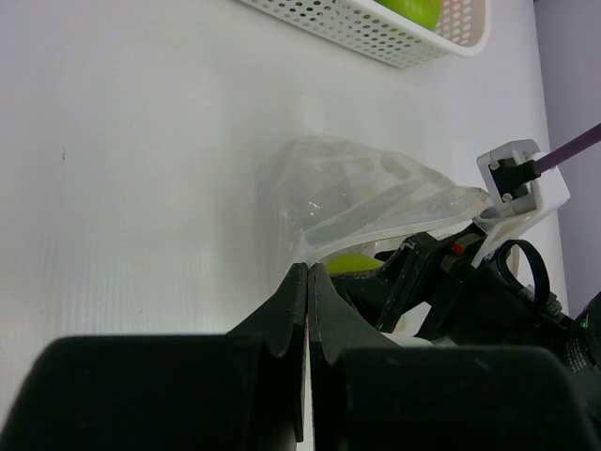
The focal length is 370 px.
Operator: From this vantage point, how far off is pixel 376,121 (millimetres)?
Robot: Roughly 412 mm.
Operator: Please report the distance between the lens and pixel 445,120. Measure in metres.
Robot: Its depth is about 0.488 m.
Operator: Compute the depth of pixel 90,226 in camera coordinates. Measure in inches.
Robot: 9.7 in or so.
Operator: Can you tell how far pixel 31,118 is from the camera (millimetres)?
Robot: Roughly 234 mm.
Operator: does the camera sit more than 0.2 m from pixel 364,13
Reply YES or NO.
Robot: YES.
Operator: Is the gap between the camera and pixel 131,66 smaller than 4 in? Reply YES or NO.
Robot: NO.
